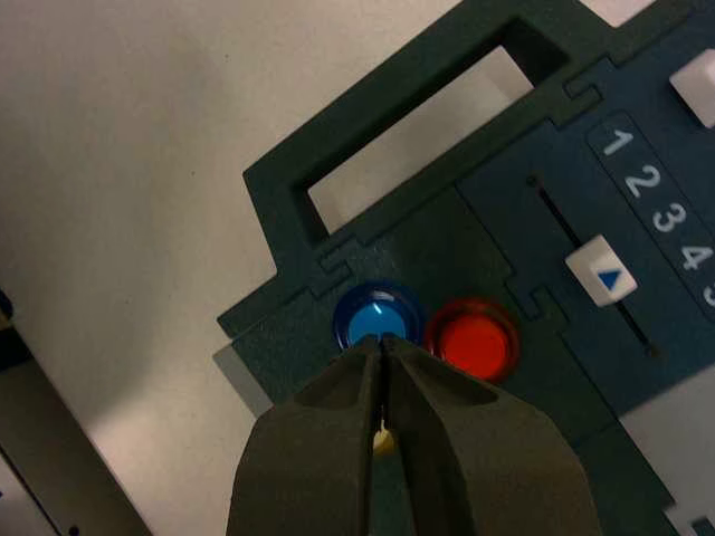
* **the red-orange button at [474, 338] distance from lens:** 0.160 meters
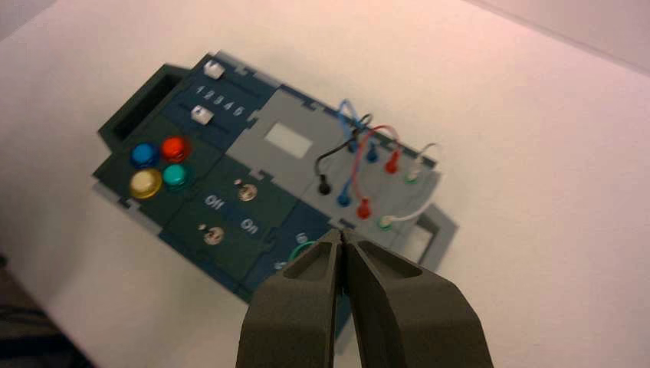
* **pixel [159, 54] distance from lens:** 0.525 meters
